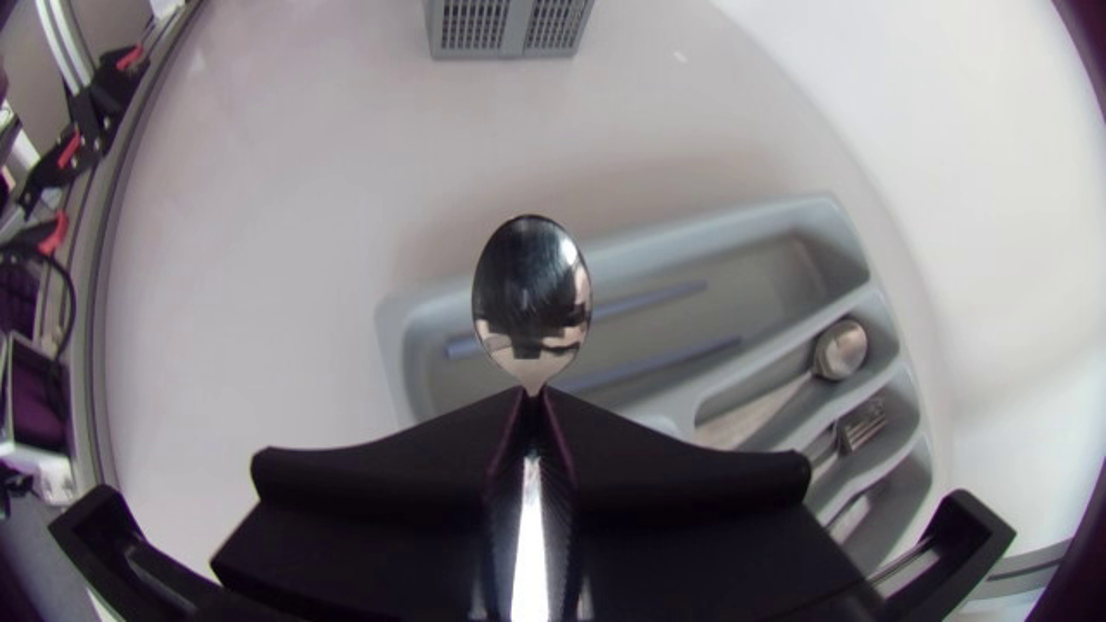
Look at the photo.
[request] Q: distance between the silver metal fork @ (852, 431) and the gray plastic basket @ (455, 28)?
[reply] 473 millimetres
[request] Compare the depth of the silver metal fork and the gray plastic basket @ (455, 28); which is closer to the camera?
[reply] the silver metal fork
